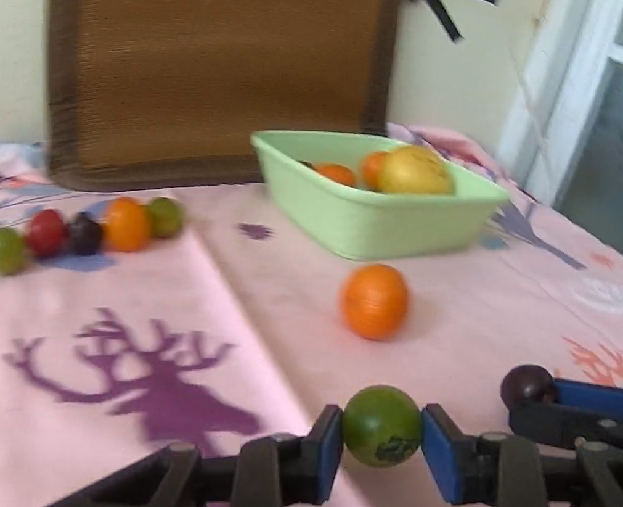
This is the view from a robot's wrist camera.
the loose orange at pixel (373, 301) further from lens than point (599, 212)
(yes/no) No.
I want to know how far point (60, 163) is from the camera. Approx. 0.405 m.
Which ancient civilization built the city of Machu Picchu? The Inca civilization.
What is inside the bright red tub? The tub is pale green; it holds fruit.
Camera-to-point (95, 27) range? Approx. 0.376 m.
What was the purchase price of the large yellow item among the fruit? The photo does not show its price.
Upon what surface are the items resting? A pink patterned tablecloth.
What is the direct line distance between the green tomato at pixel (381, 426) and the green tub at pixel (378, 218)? Approx. 0.172 m.
